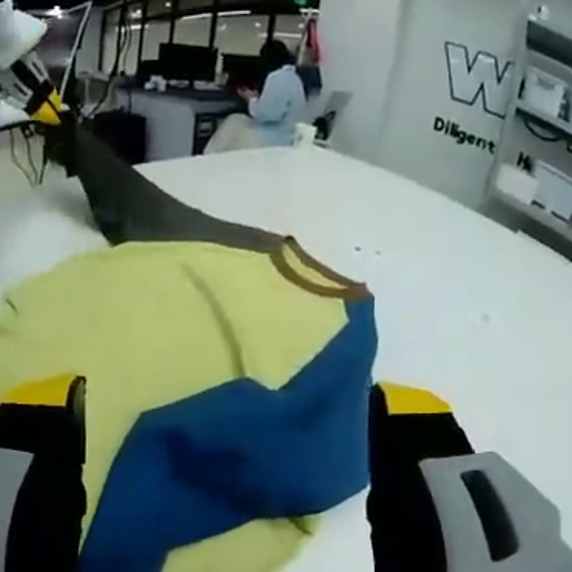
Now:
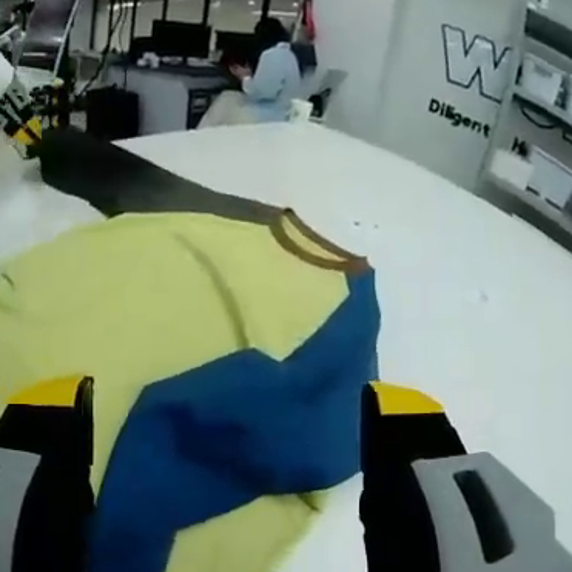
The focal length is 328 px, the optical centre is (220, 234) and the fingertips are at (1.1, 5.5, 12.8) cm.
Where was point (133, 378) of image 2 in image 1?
[130, 404]
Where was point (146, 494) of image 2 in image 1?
[141, 515]
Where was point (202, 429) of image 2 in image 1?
[199, 454]
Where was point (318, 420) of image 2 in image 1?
[314, 444]
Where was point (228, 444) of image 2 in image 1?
[225, 471]
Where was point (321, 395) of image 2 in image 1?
[317, 420]
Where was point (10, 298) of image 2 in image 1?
[13, 323]
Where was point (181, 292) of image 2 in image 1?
[181, 320]
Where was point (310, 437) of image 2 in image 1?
[306, 460]
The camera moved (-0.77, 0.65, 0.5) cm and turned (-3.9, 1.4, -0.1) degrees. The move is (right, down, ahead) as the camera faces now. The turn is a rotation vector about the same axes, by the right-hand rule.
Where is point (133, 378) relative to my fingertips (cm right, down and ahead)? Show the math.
In image 1: (130, 404)
Lens distortion: too large to triangulate
Depth by eye ≈ 21.3 cm
Right of the camera ≈ -6.2 cm
Down from the camera ≈ 10.4 cm
From the fingertips = (right, down, depth) - fingertips = (-6.2, 10.4, 21.3) - (1.1, 5.5, 12.8) = (-7.3, 4.9, 8.5) cm
Would the fingertips close on that exact spot? no
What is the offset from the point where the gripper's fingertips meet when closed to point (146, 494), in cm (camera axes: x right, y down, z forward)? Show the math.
In image 1: (141, 515)
Lens distortion: too large to triangulate
Depth by eye ≈ 14.1 cm
Right of the camera ≈ -4.3 cm
Down from the camera ≈ 15.0 cm
From the fingertips = (right, down, depth) - fingertips = (-4.3, 15.0, 14.1) - (1.1, 5.5, 12.8) = (-5.4, 9.5, 1.3) cm
Would the fingertips close on that exact spot? no
